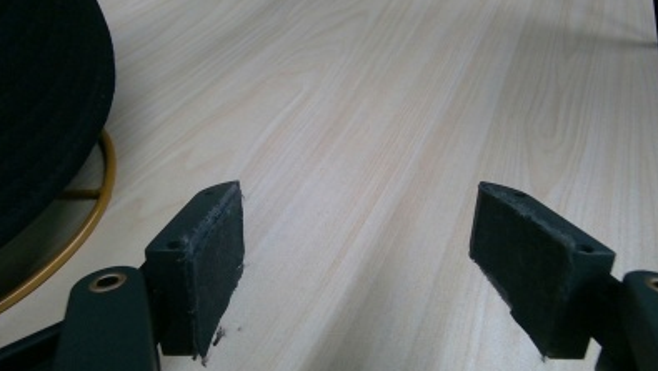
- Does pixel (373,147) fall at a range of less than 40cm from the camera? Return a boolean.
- True
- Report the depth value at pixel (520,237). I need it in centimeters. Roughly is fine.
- 8cm
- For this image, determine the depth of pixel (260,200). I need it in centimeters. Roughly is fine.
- 19cm
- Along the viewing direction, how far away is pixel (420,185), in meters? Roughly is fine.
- 0.20m
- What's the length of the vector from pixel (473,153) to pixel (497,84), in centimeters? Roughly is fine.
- 8cm
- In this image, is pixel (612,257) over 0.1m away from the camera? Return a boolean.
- False
